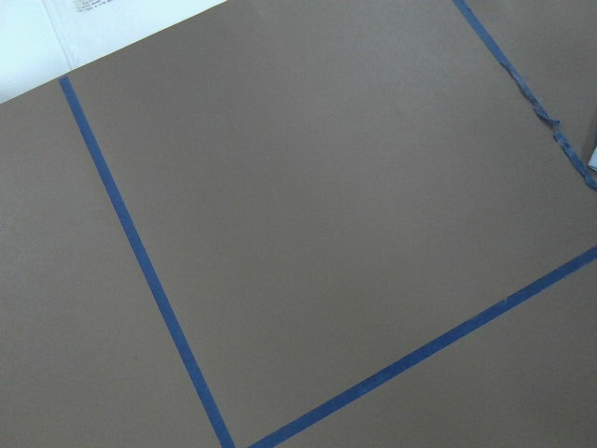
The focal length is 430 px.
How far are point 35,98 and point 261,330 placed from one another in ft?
1.064

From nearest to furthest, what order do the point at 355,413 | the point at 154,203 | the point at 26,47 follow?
the point at 355,413
the point at 154,203
the point at 26,47

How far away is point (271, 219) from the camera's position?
404mm

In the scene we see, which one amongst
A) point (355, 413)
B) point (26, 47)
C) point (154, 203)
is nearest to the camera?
point (355, 413)

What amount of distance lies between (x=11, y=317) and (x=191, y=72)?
0.934ft

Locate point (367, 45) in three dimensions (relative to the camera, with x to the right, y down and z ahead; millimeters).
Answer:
(71, -186, 446)

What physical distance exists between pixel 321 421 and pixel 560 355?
213 millimetres

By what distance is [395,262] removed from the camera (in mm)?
393

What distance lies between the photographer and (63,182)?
0.414m

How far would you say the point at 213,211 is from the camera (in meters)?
0.406

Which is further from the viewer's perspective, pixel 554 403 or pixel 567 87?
pixel 567 87

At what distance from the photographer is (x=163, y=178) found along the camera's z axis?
414 millimetres

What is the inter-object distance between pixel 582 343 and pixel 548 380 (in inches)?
1.76

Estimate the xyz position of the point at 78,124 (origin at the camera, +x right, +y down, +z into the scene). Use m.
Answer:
(-0.217, -0.101, 0.428)

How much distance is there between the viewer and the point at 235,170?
415 mm

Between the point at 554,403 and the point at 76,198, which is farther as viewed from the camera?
the point at 76,198

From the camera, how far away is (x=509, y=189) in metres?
0.408

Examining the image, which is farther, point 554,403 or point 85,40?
point 85,40

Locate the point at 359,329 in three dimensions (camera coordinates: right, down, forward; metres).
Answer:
(0.053, 0.090, 0.380)

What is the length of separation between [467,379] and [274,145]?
0.895 ft

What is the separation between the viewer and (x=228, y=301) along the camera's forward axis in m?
0.386

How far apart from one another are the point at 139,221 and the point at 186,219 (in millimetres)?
43

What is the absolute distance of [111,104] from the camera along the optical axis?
433 mm
